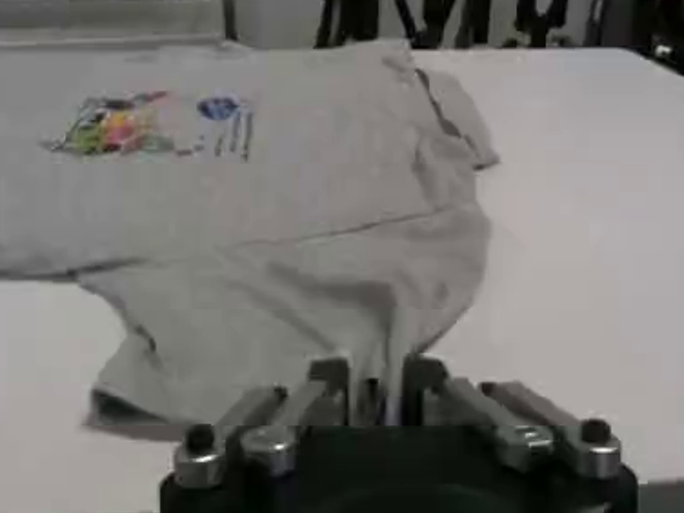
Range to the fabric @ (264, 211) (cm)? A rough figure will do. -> approx. 35 cm
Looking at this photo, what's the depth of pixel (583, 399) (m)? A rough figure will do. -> approx. 0.22 m
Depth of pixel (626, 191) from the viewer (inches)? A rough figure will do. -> approx. 15 in
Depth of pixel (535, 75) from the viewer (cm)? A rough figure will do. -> approx. 61 cm
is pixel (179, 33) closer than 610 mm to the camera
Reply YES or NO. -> NO
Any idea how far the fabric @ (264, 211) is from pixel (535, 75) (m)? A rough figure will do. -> approx. 0.39 m
